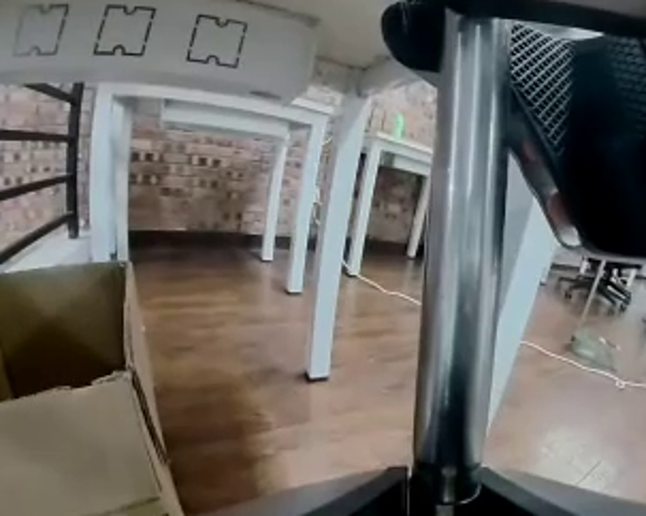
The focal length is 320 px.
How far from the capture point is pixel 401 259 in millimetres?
2277

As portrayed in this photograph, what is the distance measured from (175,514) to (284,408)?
34.4 cm

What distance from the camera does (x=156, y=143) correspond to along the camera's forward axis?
5.645 ft

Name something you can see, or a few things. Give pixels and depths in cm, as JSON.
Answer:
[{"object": "broom handle", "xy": [450, 205], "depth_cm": 8.5}]

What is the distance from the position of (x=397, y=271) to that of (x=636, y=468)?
1577 mm

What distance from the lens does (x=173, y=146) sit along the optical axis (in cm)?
175.6

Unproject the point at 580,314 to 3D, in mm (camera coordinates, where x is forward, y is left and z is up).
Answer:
(1568, -1604, -312)

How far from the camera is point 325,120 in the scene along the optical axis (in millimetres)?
1215

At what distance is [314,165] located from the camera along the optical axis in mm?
1249

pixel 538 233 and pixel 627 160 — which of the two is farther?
pixel 538 233

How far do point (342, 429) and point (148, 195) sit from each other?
1.659 metres

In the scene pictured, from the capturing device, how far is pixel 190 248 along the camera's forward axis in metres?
1.850

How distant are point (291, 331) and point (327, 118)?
2.538 feet

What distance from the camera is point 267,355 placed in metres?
0.904

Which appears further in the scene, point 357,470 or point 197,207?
point 197,207

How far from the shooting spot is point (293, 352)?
3.032ft

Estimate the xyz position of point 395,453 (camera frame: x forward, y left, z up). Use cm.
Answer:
(55.5, -12.4, -38.6)

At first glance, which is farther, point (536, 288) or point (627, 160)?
point (536, 288)
